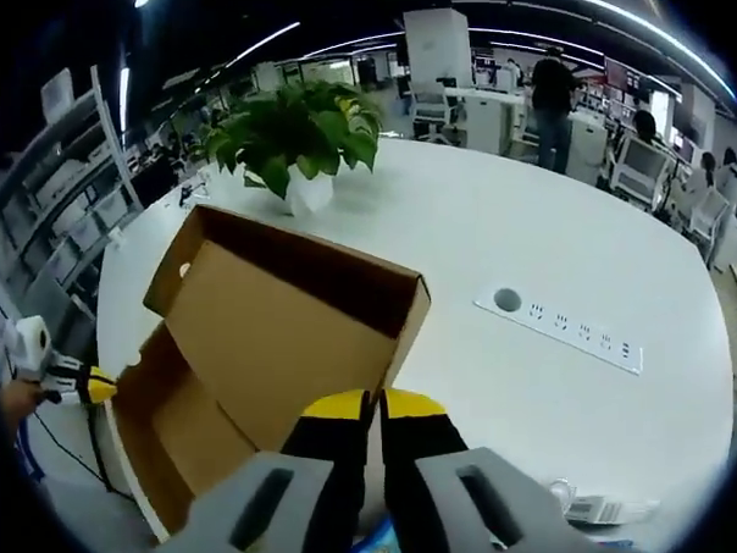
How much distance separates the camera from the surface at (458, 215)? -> 0.473 m or so.
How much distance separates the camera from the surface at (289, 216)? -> 0.561 m or so.
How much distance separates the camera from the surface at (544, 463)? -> 0.163 m or so.
